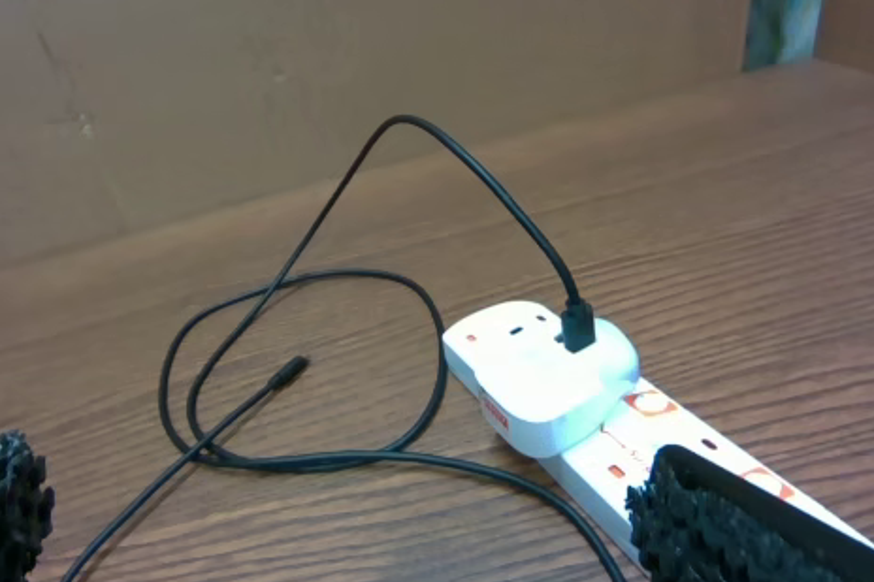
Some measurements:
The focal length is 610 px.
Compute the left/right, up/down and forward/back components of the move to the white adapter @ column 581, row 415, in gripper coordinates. 95 mm right / 98 mm down / 132 mm forward
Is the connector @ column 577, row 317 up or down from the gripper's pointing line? down
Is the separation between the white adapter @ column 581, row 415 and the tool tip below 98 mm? no
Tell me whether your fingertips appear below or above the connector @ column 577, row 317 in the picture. below
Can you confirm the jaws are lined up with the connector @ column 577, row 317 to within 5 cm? no
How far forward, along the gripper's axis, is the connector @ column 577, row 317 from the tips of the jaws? 152 mm
